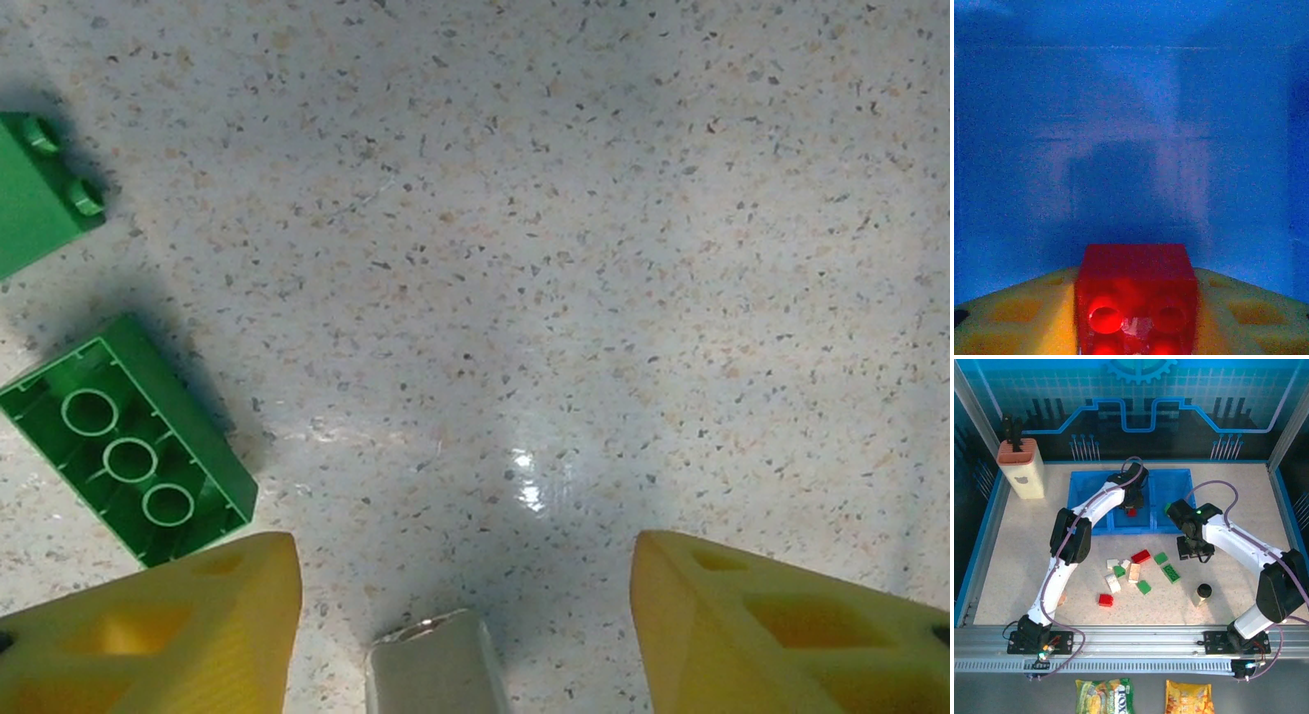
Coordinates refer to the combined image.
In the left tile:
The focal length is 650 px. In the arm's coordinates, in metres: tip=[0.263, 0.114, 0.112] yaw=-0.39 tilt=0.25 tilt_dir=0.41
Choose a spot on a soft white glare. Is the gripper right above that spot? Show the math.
Soft white glare: pixel (530, 476)
Where the gripper would land: (402, 350)
Gap right in the picture ~ 0.040 m
Gap up in the picture ~ -0.047 m
Picture right, in the arm's axes = (cos(yaw), sin(yaw)) = (cos(-0.39), sin(-0.39)) = (0.925, -0.380)
Picture up, in the arm's axes = (-sin(yaw), cos(yaw)) = (0.380, 0.925)
Move = gap right * picture right + gap up * picture up = 0.040 * (0.925, -0.380) + (-0.047) * (0.380, 0.925) = (0.019, -0.059) m
New position = tip + move = (0.263, 0.114) + (0.019, -0.059) = (0.282, 0.055) m
Length of the move = sqrt(0.019**2 + (-0.059)**2) = 0.062 m
Lined up (within 0.02 m)? 0.062 >= 0.02, so no
